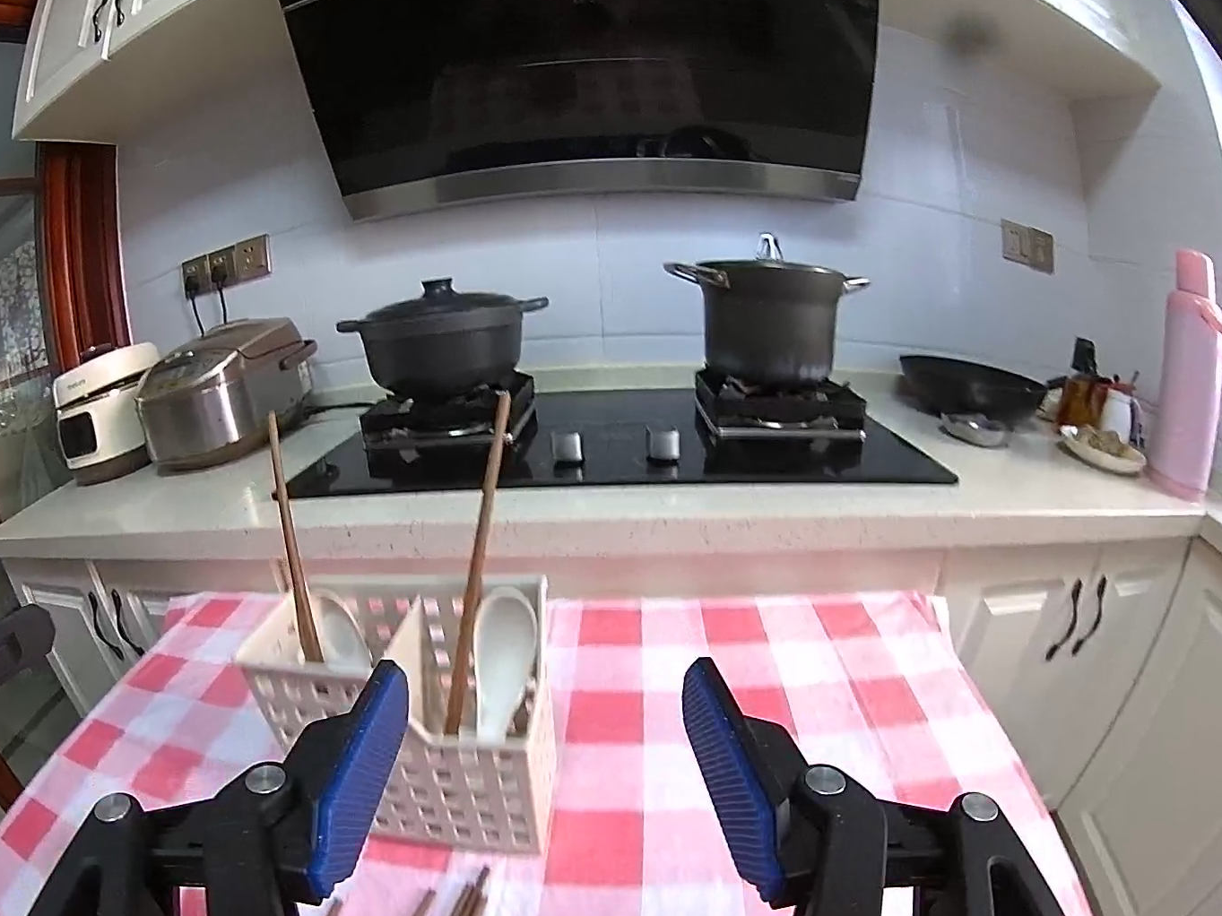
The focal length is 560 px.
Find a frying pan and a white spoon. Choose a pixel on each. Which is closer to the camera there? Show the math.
Frying pan: at (973, 384), depth ≈ 69.0 cm
White spoon: at (507, 661), depth ≈ 29.1 cm
Comparison: 29.1 < 69.0
Answer: white spoon
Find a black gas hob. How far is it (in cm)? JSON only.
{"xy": [632, 455], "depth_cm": 60.8}
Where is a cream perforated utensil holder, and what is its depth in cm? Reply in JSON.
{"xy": [453, 778], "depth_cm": 25.4}
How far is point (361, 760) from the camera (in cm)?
8.6
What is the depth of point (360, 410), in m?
0.997
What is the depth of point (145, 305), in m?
1.016
